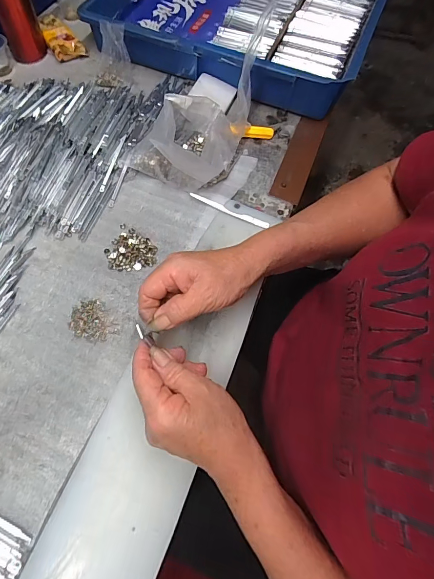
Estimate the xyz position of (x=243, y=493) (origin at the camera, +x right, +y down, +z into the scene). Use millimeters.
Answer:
(14, 131, 283)

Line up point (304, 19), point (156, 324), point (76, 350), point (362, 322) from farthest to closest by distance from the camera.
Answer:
point (304, 19) → point (76, 350) → point (156, 324) → point (362, 322)

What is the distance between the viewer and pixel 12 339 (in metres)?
0.360

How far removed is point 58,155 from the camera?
0.397 m

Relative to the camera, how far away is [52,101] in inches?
17.02

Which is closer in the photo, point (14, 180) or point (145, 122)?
point (14, 180)

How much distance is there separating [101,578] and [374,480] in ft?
0.711

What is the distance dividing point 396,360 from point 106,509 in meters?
0.253

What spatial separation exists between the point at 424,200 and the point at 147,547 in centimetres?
33.8

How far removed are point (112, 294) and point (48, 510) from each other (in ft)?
0.602

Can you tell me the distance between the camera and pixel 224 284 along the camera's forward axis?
0.986 feet

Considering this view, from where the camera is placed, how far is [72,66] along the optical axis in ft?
1.600

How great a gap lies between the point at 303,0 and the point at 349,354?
20.69 inches

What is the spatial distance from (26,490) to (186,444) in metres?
0.157

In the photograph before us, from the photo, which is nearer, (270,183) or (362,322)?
(362,322)

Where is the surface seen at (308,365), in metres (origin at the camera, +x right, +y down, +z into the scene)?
(0.076, 0.058, 0.343)

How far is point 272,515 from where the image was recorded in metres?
0.279

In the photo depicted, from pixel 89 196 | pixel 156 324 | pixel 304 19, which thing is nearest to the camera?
pixel 156 324

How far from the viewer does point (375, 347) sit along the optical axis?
25.9 centimetres

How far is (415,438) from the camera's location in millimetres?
225

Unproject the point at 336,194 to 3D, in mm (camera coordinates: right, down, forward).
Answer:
(119, -100, 359)

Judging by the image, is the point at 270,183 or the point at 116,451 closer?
the point at 116,451

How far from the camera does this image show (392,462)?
0.768 feet
